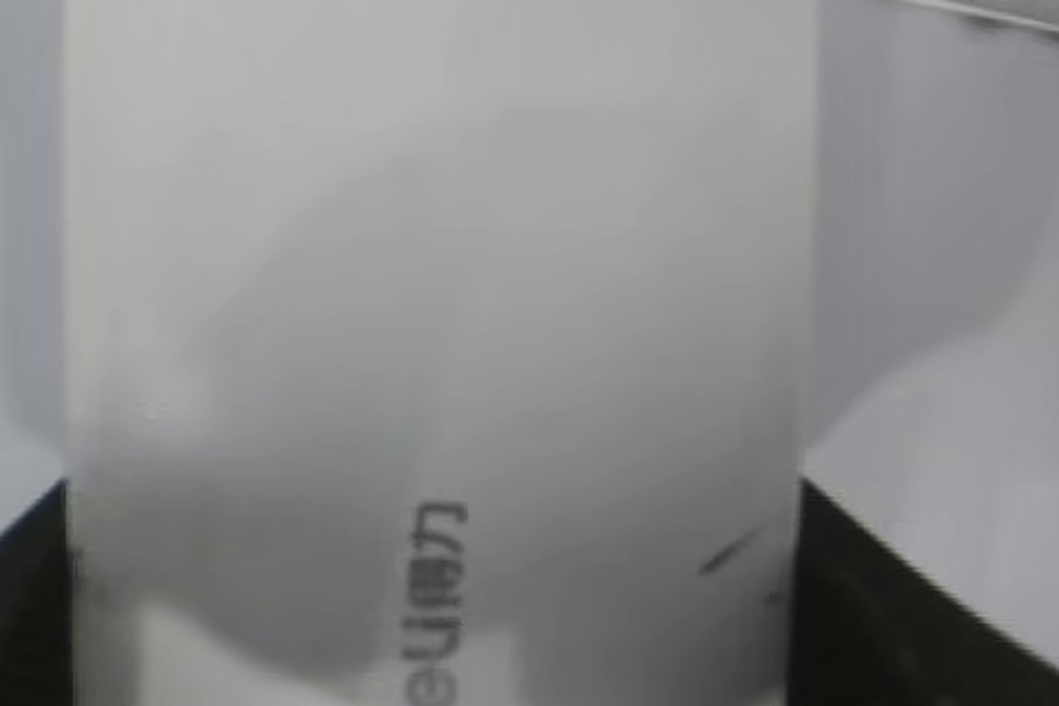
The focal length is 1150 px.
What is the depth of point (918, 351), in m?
0.134
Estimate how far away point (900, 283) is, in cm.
13.3
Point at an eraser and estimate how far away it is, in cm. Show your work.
Pixel: (431, 311)
Edges: (67, 358), (808, 358)
Span in the image = 808 - 67 = 741 px
Actual span ≈ 6.3 cm
Distance from the camera = focal length * actual span / span in the image = 1150 * 6.3 / 741 = 9.8 cm
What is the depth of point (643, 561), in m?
0.098
